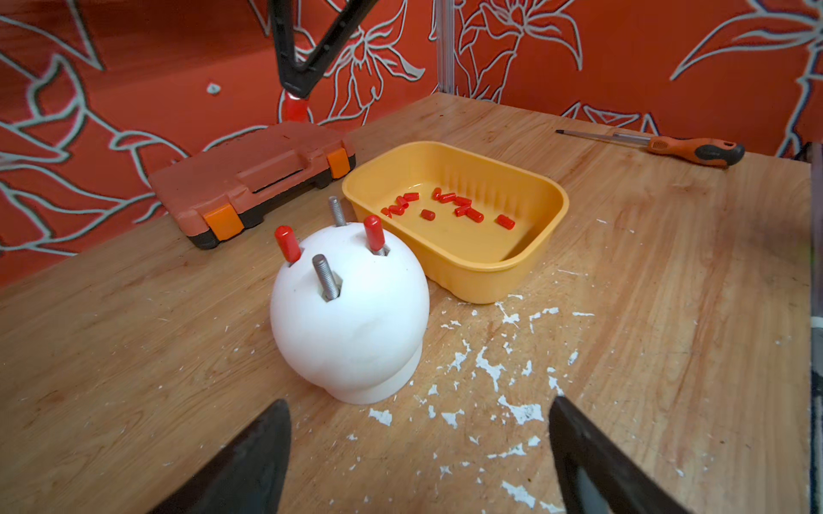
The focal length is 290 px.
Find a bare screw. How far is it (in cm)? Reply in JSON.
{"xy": [321, 264], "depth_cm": 16.1}
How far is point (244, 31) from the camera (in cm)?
47.8
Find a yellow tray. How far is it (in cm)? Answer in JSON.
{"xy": [473, 266], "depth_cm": 24.0}
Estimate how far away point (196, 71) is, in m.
0.45
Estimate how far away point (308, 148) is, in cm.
45.2
